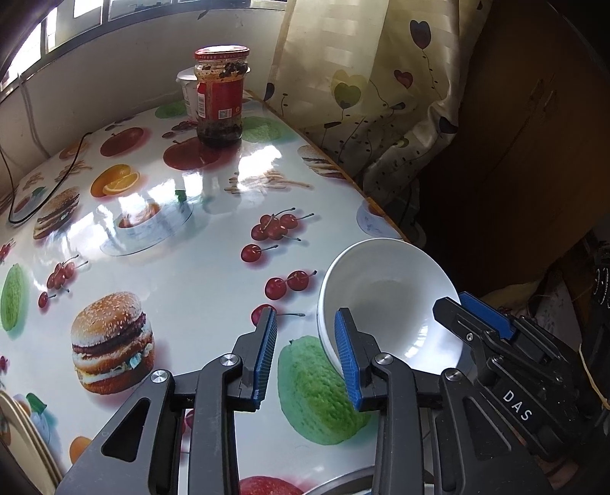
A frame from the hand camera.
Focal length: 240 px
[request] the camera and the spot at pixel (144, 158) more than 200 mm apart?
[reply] Yes.
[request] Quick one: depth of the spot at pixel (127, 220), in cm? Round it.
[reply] 19 cm.
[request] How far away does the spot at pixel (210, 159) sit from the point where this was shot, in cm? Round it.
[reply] 26 cm.
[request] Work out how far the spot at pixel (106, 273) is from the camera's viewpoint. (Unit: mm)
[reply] 162 mm.
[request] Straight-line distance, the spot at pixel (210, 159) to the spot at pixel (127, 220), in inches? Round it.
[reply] 5 in.
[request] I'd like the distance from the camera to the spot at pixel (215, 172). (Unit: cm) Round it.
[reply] 25 cm.
